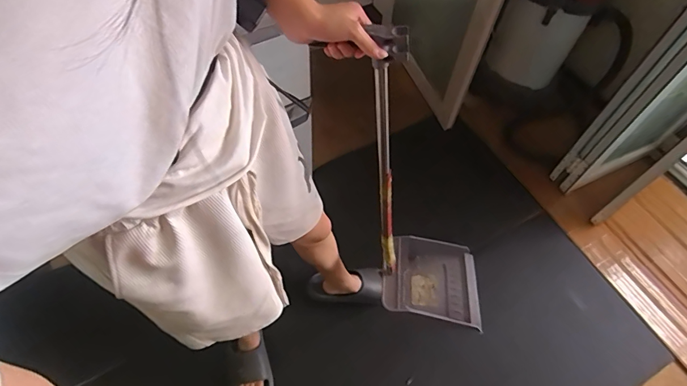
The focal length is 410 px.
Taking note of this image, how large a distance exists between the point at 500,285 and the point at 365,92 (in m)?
0.798

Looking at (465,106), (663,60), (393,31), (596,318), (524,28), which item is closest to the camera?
(393,31)

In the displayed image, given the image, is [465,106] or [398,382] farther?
[465,106]

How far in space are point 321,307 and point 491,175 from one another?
87.3 cm

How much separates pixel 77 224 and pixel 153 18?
0.480 ft

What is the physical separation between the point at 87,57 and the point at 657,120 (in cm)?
166.7

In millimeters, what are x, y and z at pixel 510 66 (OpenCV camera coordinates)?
(657, -497, 1599)

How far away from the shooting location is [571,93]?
178.6 cm

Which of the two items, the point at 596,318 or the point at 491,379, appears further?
the point at 596,318

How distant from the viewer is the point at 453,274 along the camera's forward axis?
1.095 meters

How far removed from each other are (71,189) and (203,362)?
1062 mm

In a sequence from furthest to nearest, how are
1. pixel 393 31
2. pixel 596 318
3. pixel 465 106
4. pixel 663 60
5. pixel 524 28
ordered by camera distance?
pixel 465 106 → pixel 524 28 → pixel 596 318 → pixel 663 60 → pixel 393 31

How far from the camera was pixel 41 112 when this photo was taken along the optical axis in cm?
20.1

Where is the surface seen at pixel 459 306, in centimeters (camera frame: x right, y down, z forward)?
(29.7, 29.0, 104.1)

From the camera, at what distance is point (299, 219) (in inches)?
30.98

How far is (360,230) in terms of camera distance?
1.515 meters

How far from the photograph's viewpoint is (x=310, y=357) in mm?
1194

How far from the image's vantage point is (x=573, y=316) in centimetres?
131.2

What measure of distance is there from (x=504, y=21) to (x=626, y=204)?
82.2cm

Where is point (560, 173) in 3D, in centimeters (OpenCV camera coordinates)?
(78.3, -7.1, 147.2)

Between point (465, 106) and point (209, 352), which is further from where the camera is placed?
point (465, 106)

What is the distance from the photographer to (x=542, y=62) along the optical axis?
1.513 m

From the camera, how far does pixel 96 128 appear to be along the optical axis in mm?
241
